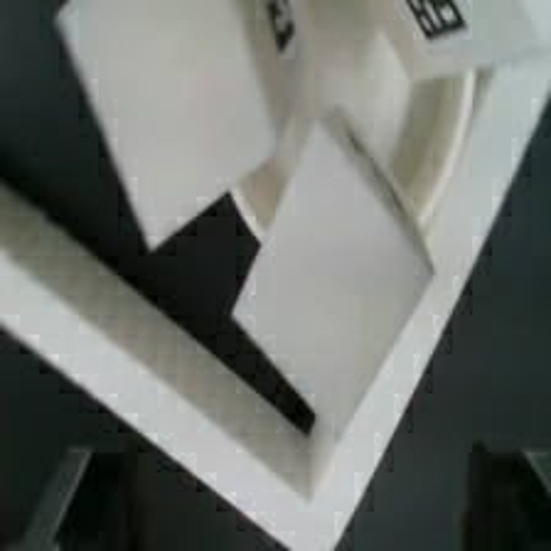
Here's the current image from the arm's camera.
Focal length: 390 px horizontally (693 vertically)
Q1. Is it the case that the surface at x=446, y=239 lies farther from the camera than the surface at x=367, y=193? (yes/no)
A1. yes

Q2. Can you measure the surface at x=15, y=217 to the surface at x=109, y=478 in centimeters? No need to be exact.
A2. 14

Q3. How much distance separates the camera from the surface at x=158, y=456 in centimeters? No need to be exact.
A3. 23

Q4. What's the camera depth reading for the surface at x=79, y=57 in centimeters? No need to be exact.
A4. 8

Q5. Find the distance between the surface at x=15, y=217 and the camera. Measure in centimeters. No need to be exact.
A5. 18

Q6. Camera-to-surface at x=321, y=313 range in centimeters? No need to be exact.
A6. 10

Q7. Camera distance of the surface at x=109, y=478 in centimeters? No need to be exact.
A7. 7

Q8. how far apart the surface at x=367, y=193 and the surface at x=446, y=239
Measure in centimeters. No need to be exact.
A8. 8

